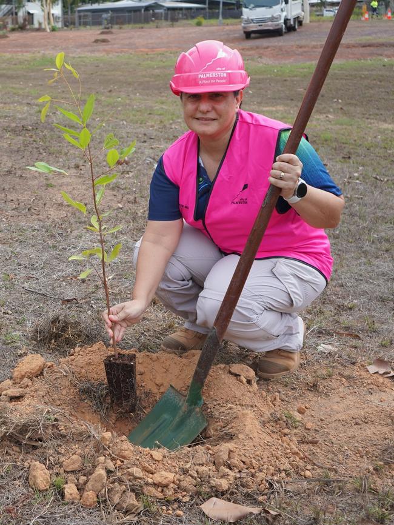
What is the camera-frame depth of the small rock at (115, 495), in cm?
215.0
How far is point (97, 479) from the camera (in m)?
2.150
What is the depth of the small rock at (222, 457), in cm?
231.8
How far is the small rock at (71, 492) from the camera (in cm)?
214.8
